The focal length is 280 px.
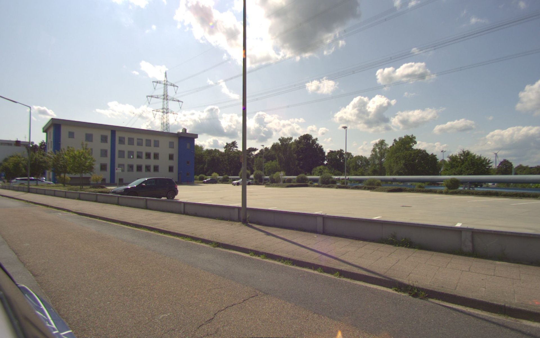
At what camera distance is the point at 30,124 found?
2799 cm

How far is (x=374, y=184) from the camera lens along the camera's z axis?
117 ft

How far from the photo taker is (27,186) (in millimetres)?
31867

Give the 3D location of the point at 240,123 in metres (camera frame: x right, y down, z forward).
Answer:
(-0.73, -1.27, 8.21)

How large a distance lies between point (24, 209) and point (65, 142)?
169 feet

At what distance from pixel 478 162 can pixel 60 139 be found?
81505 millimetres

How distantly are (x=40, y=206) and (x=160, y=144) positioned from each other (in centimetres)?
5646

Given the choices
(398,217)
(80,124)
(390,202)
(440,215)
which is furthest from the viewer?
(80,124)

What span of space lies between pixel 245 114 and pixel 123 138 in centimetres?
6457

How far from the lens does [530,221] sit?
10054 mm

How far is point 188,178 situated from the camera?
239ft

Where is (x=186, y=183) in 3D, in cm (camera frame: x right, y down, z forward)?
(-2052, 392, 7249)

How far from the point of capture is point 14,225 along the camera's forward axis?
29.4 feet

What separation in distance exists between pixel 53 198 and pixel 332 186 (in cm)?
3221

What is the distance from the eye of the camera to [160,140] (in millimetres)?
70150

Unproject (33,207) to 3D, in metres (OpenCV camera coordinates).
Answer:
(-13.02, 2.14, 15.69)

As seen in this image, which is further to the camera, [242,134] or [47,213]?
[47,213]

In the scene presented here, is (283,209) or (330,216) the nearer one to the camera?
(330,216)

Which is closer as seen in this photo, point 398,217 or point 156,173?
point 398,217

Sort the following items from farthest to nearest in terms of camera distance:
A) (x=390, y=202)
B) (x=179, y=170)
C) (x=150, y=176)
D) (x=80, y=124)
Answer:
(x=179, y=170) > (x=150, y=176) > (x=80, y=124) > (x=390, y=202)

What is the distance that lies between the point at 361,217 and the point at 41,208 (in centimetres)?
1615

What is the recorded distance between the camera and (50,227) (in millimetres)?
8579

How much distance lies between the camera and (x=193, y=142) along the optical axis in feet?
244
